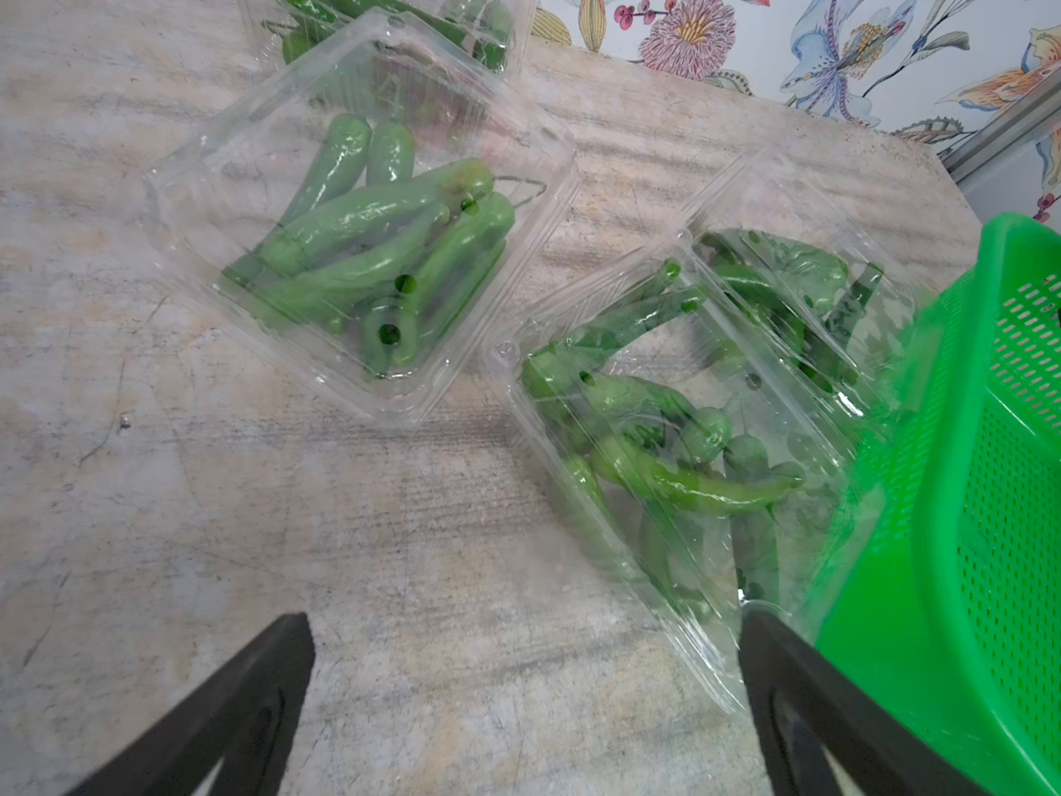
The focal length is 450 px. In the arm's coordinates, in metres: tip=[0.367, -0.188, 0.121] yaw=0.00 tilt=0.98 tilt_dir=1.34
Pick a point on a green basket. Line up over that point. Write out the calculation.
Green basket: at (996, 625)
Where the gripper would land: (445, 637)
Gap right in the image ≈ 0.347 m
Gap up in the image ≈ 0.003 m
Image right, in the arm's axes = (cos(yaw), sin(yaw)) = (cos(0.00), sin(0.00)) = (1.000, 0.000)
Image up, in the arm's axes = (-sin(yaw), cos(yaw)) = (0.000, 1.000)
Move = gap right × image right + gap up × image up = 0.347 × (1.000, 0.000) + 0.003 × (0.000, 1.000) = (0.347, 0.003) m
Goal = tip + move = (0.367, -0.188) + (0.347, 0.003) = (0.714, -0.185) m
Length of the move = √(0.347² + 0.003²) = 0.347 m
Lined up before moving (within 0.02 m)? 0.347 ≥ 0.02, so no
